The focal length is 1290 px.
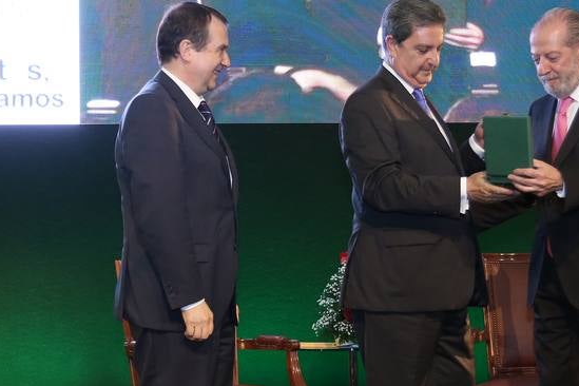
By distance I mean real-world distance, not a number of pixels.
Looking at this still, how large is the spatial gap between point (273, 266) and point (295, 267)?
0.35 ft

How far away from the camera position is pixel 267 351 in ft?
20.2

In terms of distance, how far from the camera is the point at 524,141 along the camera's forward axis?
11.9ft

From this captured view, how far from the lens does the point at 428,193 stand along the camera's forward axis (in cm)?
379

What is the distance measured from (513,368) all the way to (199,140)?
79.1 inches

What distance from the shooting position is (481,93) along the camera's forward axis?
6.24 meters

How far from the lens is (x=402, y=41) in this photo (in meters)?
3.90

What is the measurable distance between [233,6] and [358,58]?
25.0 inches

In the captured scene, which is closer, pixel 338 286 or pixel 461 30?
pixel 338 286

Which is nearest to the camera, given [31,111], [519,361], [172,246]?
[172,246]

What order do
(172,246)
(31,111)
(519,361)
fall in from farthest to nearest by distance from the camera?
(31,111), (519,361), (172,246)

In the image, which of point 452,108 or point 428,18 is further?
point 452,108

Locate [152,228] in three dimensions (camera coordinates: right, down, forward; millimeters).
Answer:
(-364, 96, 3525)

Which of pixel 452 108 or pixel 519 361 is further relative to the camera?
pixel 452 108

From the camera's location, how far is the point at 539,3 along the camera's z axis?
20.7 ft

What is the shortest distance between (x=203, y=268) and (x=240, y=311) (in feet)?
8.46

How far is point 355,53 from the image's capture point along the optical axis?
20.4 ft

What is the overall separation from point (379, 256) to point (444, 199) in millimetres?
283

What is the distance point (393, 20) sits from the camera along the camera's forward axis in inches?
154

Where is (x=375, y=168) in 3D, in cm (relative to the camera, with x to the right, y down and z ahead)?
(26, -7, 386)

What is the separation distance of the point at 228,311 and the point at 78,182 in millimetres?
2553

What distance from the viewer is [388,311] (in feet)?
12.7

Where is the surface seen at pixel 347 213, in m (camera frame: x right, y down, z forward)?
(0.28, 0.10, 6.21)
